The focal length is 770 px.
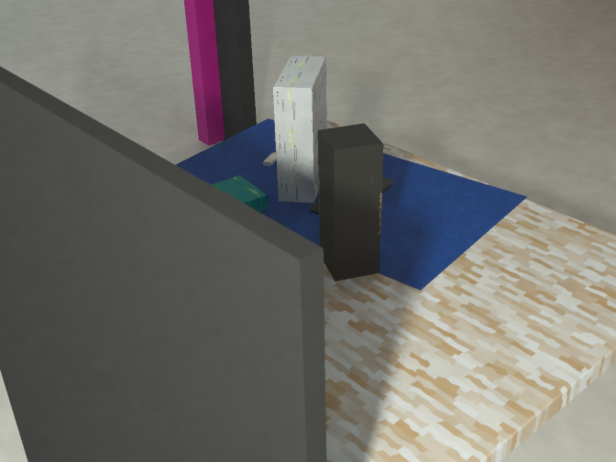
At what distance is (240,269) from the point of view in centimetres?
54.1

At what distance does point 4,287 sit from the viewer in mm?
1070

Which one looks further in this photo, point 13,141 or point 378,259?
point 378,259

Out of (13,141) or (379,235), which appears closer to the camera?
(13,141)

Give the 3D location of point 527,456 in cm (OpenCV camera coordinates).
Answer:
(45.1, 46.5, 161.3)

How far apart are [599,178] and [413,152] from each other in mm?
634

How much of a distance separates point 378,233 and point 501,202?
306 mm

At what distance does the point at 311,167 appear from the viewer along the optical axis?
4.163ft

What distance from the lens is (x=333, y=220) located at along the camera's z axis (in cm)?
106.0

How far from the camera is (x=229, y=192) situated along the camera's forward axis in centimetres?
128.5

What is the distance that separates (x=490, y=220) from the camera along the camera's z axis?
124.3 cm

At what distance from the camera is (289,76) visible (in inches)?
49.01

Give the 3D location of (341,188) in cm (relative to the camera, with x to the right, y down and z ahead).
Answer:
(4.4, -5.7, 103.2)

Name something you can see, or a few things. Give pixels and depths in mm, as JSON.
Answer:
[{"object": "box", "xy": [350, 200], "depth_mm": 1046}]

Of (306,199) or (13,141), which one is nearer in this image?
(13,141)

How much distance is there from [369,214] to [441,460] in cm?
36.3

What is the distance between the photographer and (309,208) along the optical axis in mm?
1290

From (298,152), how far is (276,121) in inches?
2.49
